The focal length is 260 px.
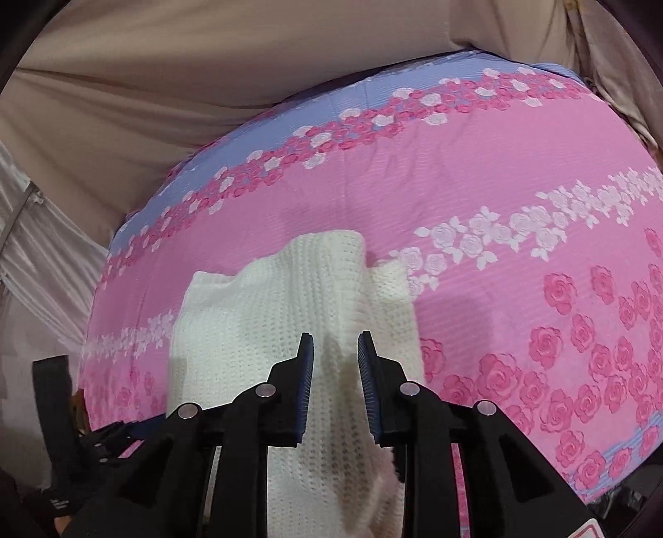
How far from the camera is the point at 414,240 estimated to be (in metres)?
0.230

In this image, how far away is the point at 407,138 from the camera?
0.957 ft

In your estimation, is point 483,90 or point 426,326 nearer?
point 426,326

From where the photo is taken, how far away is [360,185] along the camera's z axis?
287mm

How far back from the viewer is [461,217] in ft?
0.719

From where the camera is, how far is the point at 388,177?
27.5 centimetres

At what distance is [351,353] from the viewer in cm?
14.2

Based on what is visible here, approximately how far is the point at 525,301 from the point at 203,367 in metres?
0.277

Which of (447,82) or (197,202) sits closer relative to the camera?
(447,82)

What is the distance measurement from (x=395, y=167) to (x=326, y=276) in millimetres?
184

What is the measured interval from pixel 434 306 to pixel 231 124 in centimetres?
66.9

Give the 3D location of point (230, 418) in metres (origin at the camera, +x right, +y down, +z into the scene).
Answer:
(-0.031, 0.043, 0.065)

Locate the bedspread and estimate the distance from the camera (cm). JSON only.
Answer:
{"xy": [519, 206], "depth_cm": 19.7}

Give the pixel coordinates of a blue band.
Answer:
(232,153)

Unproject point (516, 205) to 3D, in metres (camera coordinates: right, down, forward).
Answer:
(0.184, -0.071, 0.198)

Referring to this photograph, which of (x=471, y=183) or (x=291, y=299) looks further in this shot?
(x=471, y=183)

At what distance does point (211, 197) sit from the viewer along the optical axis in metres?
0.429

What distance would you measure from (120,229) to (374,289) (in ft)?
2.997

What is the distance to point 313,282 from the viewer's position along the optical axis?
17.7 centimetres
